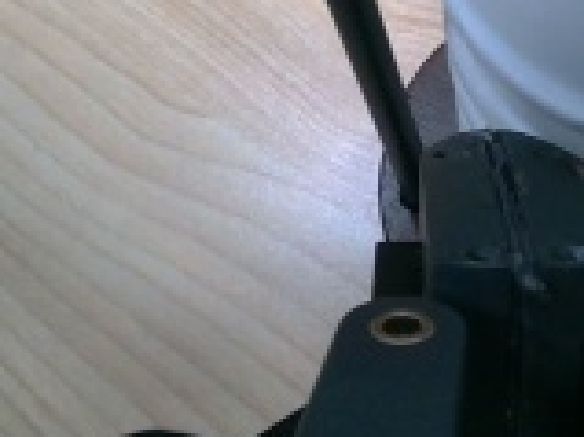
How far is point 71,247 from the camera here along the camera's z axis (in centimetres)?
18.0

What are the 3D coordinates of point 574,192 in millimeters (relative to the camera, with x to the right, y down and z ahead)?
(30, -3, 82)

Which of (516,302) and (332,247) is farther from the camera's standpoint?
(332,247)

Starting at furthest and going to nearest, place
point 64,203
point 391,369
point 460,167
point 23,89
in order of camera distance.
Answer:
point 23,89
point 64,203
point 460,167
point 391,369

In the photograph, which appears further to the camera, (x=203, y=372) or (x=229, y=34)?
(x=229, y=34)

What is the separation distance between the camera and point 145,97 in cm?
19.6

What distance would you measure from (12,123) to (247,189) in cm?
6.6

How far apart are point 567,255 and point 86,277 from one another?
0.123 m

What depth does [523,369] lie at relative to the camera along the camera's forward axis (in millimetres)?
75

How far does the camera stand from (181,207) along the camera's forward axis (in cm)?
17.8

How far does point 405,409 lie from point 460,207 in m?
0.028

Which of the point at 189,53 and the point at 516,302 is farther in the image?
the point at 189,53

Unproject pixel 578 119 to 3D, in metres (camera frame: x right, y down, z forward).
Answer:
(0.031, -0.011, 0.082)

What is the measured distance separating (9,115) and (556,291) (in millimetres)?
164

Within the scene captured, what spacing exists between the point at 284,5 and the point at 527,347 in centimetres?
14.4

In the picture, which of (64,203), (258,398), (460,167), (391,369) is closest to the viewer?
(391,369)

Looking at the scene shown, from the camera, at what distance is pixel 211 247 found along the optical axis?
0.171m

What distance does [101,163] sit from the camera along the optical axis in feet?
0.622

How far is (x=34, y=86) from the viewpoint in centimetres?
20.8

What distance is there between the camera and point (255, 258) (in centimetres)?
16.6

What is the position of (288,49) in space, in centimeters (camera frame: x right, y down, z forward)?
(0.0, -4.1, 19.2)

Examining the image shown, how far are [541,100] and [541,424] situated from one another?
0.112ft

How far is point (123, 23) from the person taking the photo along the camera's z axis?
0.692 ft
